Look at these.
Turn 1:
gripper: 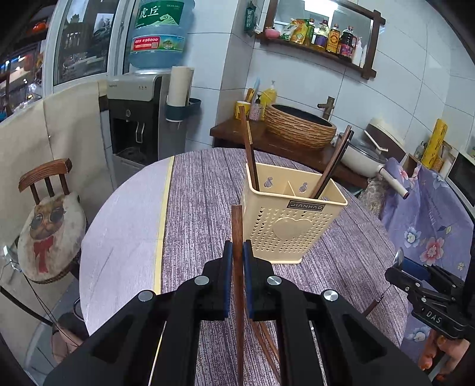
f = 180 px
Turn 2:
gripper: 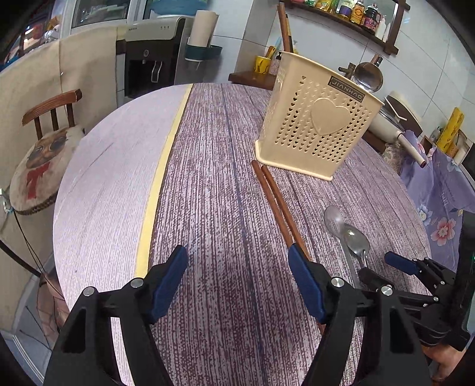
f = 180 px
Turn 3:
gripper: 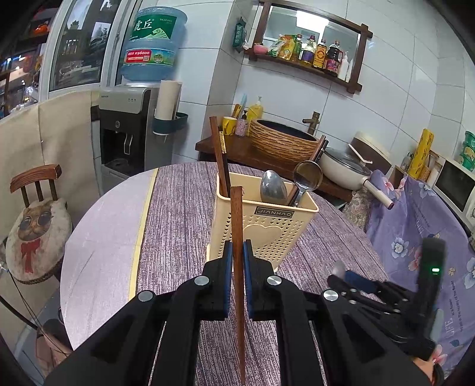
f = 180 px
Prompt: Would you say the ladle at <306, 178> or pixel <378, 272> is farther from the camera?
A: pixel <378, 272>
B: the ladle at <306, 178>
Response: A

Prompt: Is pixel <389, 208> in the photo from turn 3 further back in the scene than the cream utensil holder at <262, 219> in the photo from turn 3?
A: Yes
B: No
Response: A

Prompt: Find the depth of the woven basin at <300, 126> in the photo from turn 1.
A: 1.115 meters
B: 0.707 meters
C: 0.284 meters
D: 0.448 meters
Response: B

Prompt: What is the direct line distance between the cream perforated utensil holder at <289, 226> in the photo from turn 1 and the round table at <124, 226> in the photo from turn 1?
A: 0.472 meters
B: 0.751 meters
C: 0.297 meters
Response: C

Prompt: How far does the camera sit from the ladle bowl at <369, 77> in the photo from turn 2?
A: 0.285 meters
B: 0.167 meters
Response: B

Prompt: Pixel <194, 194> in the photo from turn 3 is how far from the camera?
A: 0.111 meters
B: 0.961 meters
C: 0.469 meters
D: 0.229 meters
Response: C

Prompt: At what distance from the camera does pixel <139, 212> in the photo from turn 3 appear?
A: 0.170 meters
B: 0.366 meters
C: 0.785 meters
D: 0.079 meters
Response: B

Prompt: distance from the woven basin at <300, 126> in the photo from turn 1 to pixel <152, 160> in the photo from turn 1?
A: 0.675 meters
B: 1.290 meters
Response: A

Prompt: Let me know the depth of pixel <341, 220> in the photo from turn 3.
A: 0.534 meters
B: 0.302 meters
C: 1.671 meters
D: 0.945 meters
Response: A

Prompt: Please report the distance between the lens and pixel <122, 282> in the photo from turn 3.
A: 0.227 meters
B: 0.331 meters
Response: A

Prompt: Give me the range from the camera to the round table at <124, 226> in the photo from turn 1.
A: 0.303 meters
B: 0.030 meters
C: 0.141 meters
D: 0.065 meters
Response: A

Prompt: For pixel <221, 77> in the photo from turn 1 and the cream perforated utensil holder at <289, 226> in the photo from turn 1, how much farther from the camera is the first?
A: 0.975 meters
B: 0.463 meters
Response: B

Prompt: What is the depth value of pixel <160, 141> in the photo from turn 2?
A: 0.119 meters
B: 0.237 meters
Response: B

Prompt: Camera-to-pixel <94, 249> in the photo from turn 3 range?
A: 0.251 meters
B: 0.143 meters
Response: A

